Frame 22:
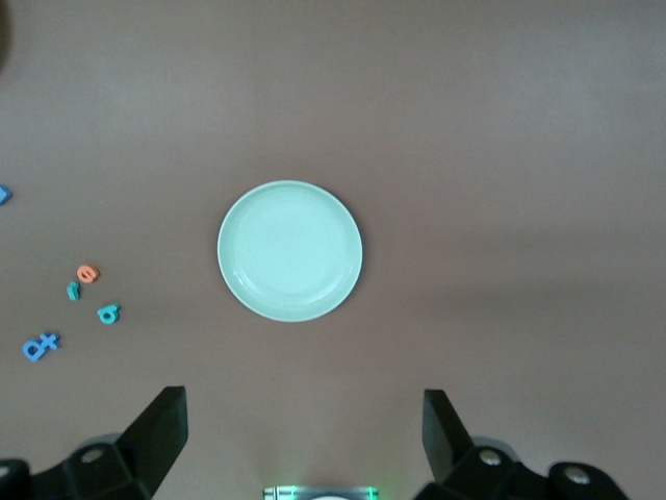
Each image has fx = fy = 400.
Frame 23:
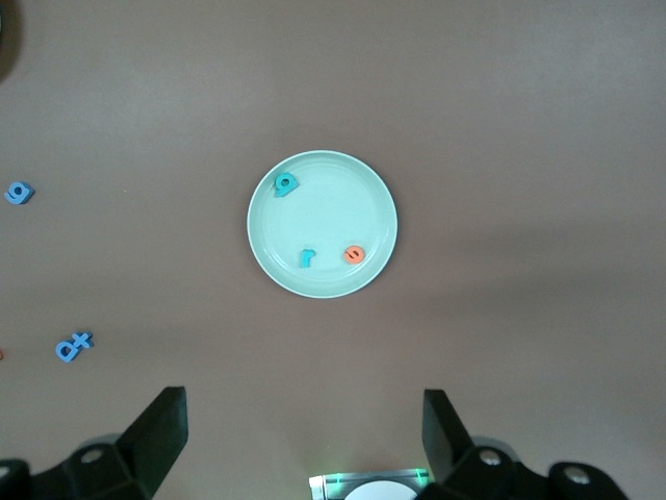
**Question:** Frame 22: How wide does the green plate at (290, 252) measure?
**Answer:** 20.0 cm, roughly.

